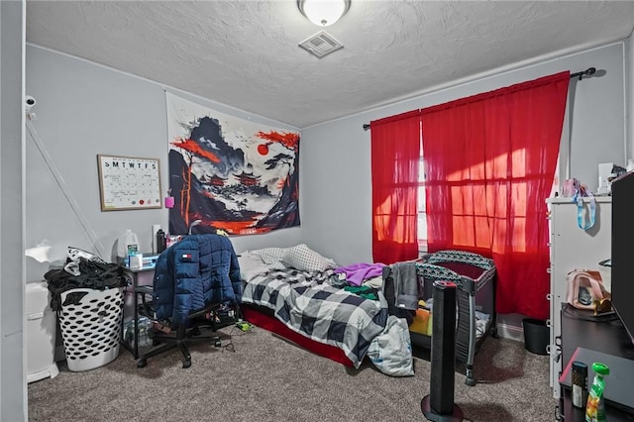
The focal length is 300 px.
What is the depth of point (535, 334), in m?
2.48
